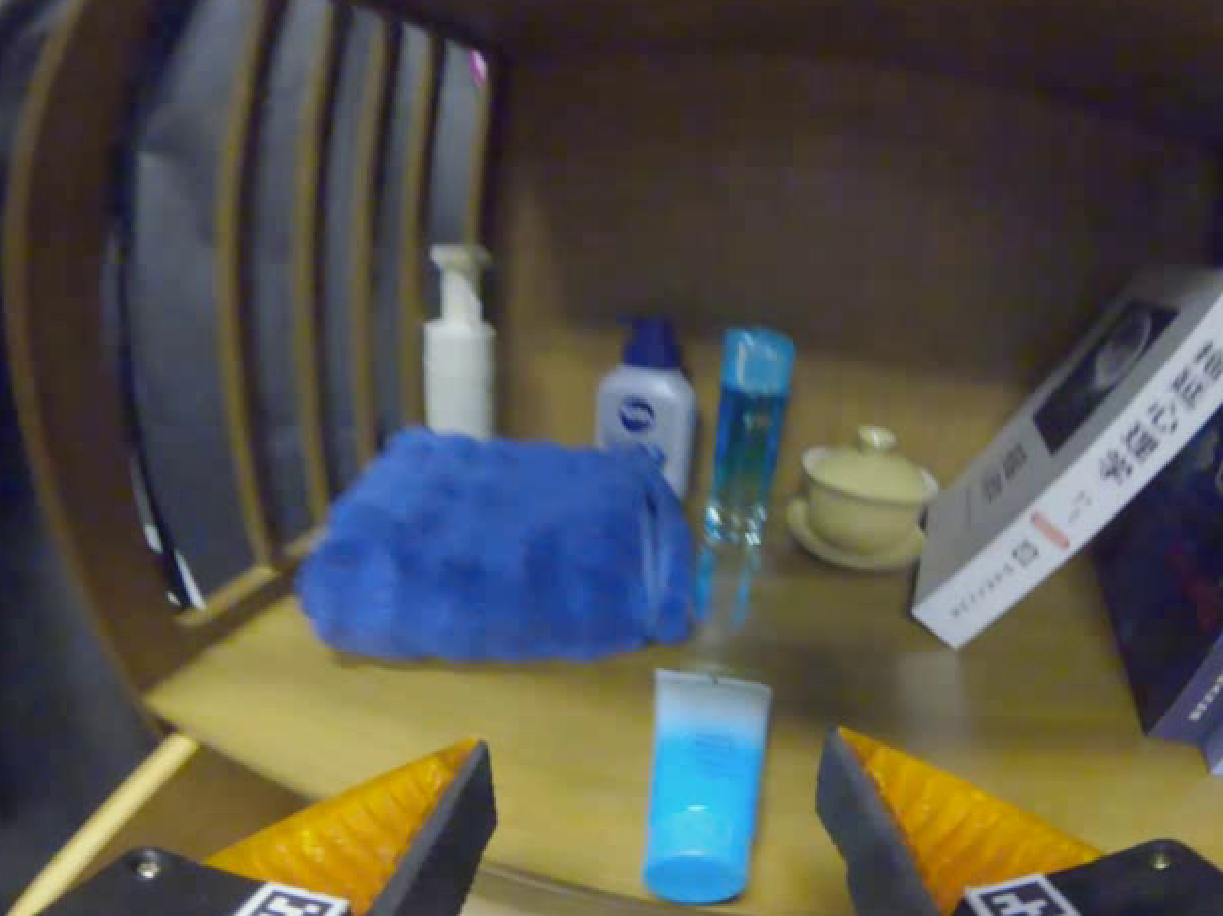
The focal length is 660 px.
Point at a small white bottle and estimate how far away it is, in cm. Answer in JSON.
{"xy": [642, 400], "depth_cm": 38.8}
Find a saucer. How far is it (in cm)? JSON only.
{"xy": [903, 551], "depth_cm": 35.7}
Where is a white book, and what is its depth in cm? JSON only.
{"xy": [1119, 410], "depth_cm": 23.8}
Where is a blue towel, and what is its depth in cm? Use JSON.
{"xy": [509, 547], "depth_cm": 25.6}
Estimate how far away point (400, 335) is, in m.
0.369
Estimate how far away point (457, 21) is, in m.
0.294
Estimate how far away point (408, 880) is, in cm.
8.2
